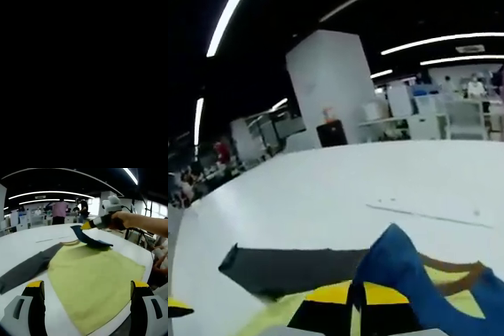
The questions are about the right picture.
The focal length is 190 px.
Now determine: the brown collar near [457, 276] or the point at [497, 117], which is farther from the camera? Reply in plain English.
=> Of the brown collar near [457, 276] and the point at [497, 117], the one farther from the camera is the point at [497, 117].
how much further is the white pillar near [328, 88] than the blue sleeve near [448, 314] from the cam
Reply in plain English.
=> The difference in camera distance, the white pillar near [328, 88] minus the blue sleeve near [448, 314], is 104.9 inches.
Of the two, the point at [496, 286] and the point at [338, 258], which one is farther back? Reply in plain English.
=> Of the point at [496, 286] and the point at [338, 258], the one with the larger depth is the point at [338, 258].
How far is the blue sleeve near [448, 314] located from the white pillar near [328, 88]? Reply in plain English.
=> A straight line from the blue sleeve near [448, 314] to the white pillar near [328, 88] would be 119.3 inches long.
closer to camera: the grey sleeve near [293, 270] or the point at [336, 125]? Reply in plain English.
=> Measured from the camera, the closer of the grey sleeve near [293, 270] and the point at [336, 125] is the grey sleeve near [293, 270].
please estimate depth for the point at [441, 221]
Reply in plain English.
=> Seen from the camera, the point at [441, 221] lies at a depth of 11.9 inches.
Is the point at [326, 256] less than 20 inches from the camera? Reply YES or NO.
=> YES
